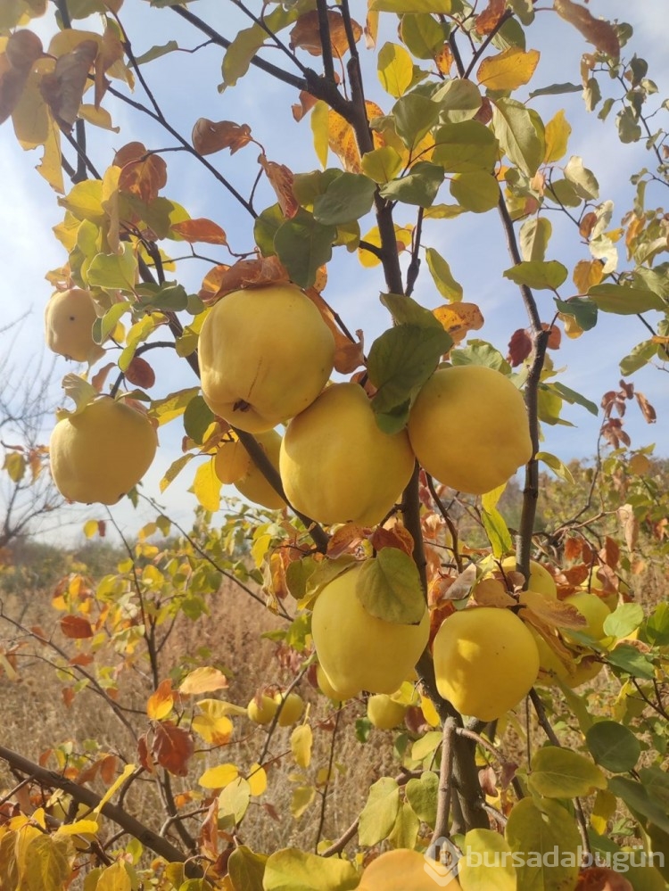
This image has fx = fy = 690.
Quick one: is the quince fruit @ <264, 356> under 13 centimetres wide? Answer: Yes.
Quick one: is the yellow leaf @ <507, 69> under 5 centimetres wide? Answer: Yes.
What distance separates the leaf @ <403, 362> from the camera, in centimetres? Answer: 40.6 centimetres.
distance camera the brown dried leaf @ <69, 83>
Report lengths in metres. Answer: 0.489 metres.
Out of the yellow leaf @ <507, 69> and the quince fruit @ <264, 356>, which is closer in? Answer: The quince fruit.
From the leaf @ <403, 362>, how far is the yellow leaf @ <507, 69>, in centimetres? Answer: 29.8 centimetres.
